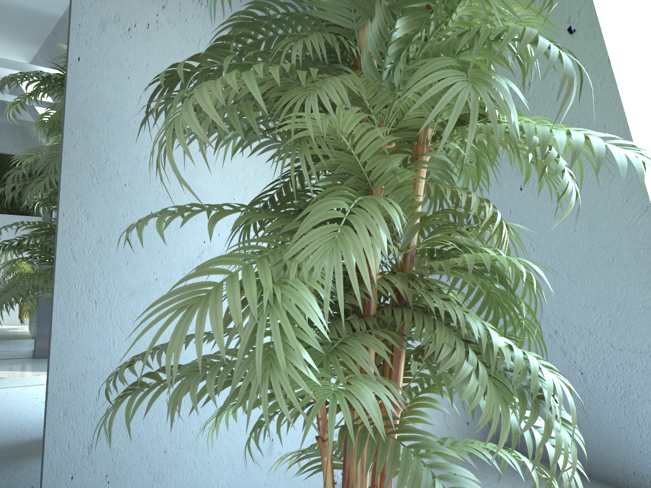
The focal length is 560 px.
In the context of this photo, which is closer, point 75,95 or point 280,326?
point 280,326

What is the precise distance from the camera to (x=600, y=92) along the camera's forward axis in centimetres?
156

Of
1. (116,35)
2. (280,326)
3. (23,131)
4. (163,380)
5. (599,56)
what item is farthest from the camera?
(116,35)

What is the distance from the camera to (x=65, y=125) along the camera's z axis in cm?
174

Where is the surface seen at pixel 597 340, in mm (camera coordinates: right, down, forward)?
(1012, 358, 2095)

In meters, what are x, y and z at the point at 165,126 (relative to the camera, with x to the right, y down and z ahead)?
(-0.20, -0.15, 0.72)

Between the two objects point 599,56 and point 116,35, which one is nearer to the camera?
point 599,56

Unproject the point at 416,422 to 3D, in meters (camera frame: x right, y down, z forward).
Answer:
(0.18, 0.35, 1.12)

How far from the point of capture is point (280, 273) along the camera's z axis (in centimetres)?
80

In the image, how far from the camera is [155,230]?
1.91 meters

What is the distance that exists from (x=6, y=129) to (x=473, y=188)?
4.43 ft

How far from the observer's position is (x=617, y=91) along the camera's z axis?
1525 millimetres

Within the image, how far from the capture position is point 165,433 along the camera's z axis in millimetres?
1949

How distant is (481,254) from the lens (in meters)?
0.95

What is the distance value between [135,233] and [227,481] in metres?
0.98

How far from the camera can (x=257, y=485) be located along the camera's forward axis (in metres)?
2.16

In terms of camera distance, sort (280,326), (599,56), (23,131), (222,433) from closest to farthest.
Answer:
(280,326) < (599,56) < (23,131) < (222,433)

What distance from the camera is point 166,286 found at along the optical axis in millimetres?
1942

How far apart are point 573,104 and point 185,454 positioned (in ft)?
5.60

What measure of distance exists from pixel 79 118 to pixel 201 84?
1.16m

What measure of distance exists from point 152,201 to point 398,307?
3.83 feet

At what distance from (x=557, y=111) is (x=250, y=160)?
1.07 m

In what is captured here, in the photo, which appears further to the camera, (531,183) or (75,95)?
(531,183)
